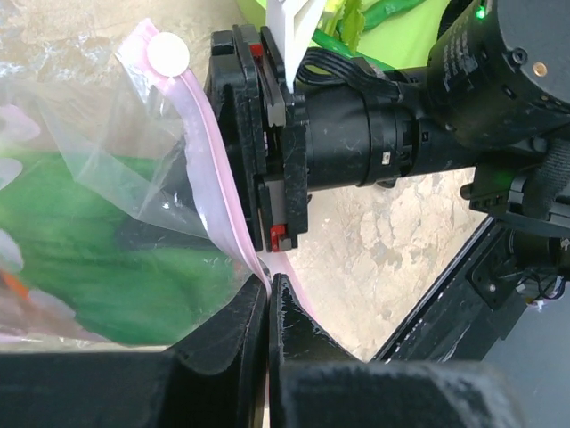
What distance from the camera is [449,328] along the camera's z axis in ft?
1.59

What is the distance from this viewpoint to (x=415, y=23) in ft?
1.57

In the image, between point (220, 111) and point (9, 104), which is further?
point (9, 104)

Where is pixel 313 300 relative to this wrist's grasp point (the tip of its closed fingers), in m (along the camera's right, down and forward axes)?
(0.036, 0.071, 0.281)

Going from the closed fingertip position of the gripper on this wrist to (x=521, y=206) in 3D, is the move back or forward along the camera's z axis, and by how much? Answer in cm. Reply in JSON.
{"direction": "forward", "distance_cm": 4.8}

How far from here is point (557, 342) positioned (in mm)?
558

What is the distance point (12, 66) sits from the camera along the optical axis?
12.90 inches

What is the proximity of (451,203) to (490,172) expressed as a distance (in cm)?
31.4

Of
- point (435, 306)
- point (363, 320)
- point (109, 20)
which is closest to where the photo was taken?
point (109, 20)

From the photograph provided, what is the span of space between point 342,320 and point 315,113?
0.32 metres

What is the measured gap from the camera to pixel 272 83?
0.501 ft

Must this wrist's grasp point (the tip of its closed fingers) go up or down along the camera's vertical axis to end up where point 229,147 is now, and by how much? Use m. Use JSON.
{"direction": "up", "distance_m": 0.056}

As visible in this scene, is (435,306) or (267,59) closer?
(267,59)

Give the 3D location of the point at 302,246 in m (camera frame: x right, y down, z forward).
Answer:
(0.019, 0.036, 0.421)

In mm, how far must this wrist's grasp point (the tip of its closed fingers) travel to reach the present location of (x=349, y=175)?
69

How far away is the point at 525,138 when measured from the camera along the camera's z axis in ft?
0.49

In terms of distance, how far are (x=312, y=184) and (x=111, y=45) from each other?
27.9 cm

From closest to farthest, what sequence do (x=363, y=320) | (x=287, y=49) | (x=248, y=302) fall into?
(x=248, y=302), (x=287, y=49), (x=363, y=320)

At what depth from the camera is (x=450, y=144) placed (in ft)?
0.60

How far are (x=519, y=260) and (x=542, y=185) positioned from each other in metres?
0.38

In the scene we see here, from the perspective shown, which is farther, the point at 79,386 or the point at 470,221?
the point at 470,221

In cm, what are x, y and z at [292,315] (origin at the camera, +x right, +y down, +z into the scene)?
(0.2, 2.6, 9.7)

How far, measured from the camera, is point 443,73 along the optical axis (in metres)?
0.15

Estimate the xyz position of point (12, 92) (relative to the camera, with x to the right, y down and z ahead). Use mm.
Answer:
(-231, -103, 327)

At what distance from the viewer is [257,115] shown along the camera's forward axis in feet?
0.52

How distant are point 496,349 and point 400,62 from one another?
400mm
